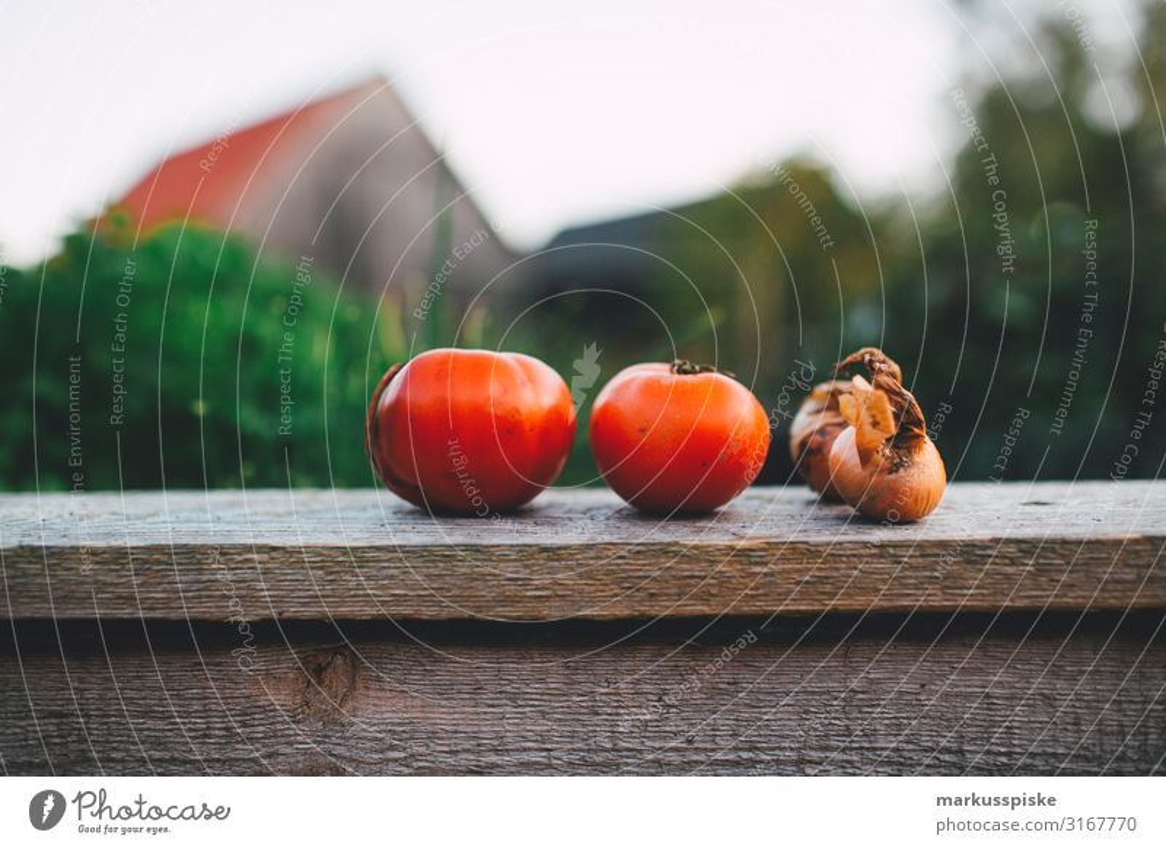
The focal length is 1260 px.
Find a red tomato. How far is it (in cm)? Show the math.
Pixel: (470, 430)
Edges: (366, 436), (573, 424)
Size in the image = √((573 − 366)² + (436 − 424)²) = 207 px
True size ≈ 8.5 cm
Depth = focal length × true size / size in the image = 1260 × 8.5 / 207 = 51.7 cm
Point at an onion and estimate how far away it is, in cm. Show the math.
Pixel: (885, 446)
Edges: (863, 350), (902, 520)
Size in the image = √((902 − 863)² + (520 − 350)²) = 174 px
True size ≈ 6.8 cm
Depth = focal length × true size / size in the image = 1260 × 6.8 / 174 = 49.2 cm
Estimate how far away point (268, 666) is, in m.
0.47
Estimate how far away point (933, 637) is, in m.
0.47
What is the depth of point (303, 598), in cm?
46.0
